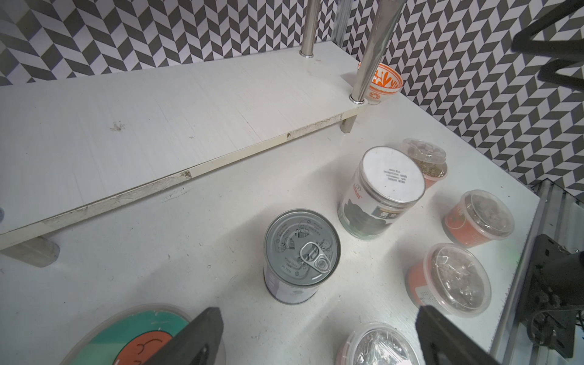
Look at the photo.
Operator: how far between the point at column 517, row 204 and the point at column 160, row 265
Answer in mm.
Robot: 637 mm.
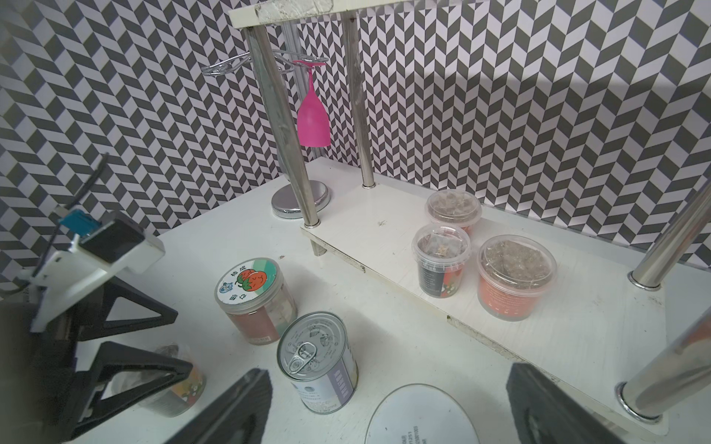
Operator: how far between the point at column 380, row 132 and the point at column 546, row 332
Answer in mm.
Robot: 554 mm.
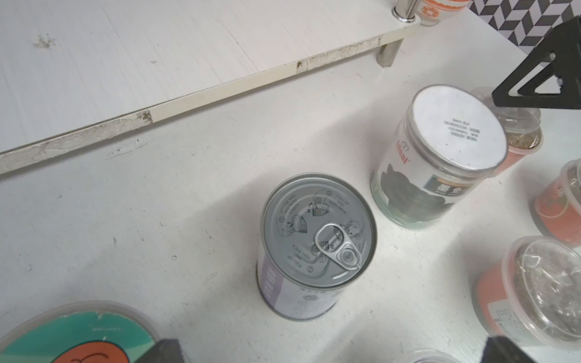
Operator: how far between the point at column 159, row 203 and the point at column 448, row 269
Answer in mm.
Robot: 262 mm.
